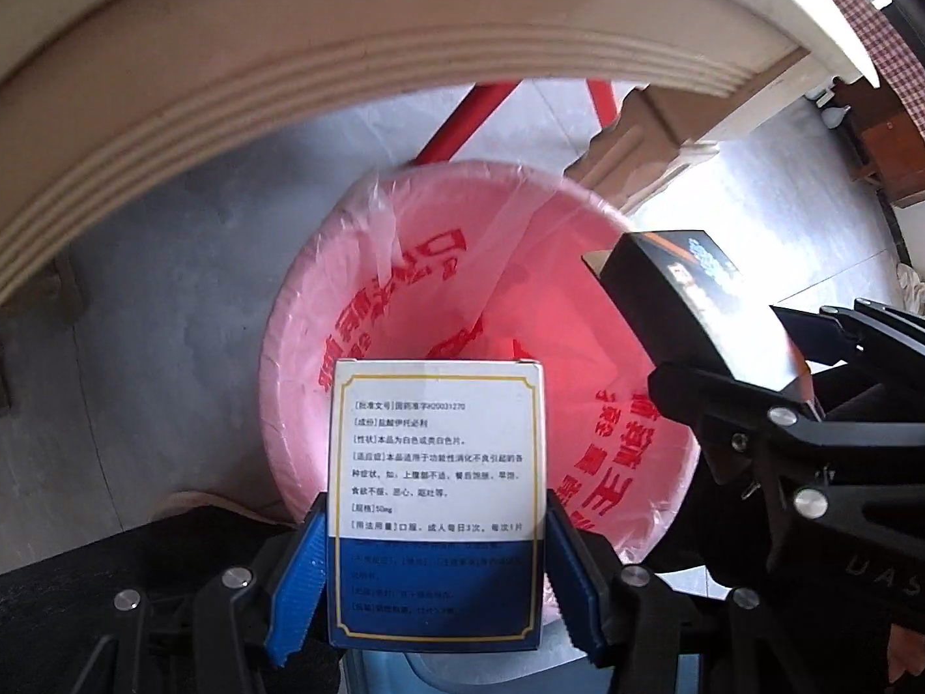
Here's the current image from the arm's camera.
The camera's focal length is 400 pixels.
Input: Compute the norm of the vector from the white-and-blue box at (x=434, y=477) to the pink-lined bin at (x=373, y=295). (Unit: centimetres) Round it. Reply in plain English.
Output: About 19 cm, straight-line.
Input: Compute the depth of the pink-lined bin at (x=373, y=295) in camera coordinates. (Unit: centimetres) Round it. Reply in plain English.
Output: Roughly 27 cm.
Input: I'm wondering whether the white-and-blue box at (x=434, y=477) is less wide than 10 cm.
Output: yes
